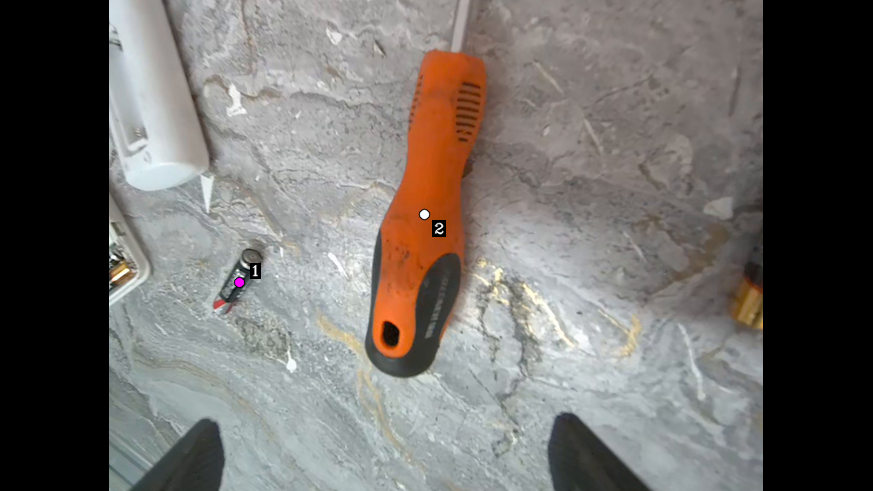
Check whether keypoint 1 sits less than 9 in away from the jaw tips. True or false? true
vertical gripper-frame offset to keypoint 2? up: 1.2 in
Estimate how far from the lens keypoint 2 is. approximately 4.8 in
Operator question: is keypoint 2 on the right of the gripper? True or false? true
